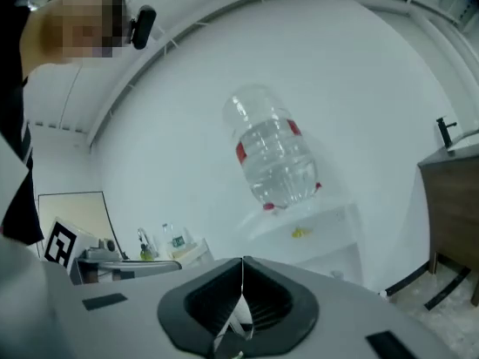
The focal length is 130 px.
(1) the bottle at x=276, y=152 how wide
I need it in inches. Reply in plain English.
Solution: About 8.7 inches, judging by the image.
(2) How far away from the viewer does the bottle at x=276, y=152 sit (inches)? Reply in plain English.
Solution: About 14.1 inches.
